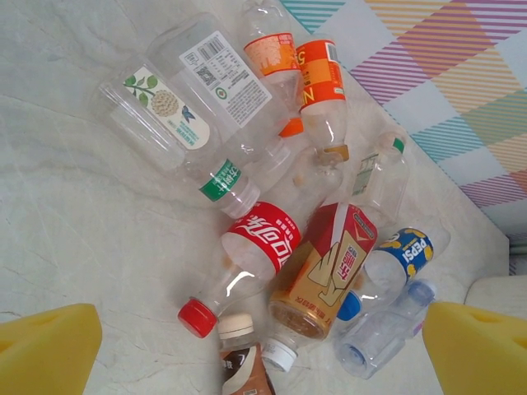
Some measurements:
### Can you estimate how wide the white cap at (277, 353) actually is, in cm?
2.0 centimeters

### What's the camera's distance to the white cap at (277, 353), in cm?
28.8 centimeters

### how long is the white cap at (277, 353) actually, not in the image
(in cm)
2.9 centimeters

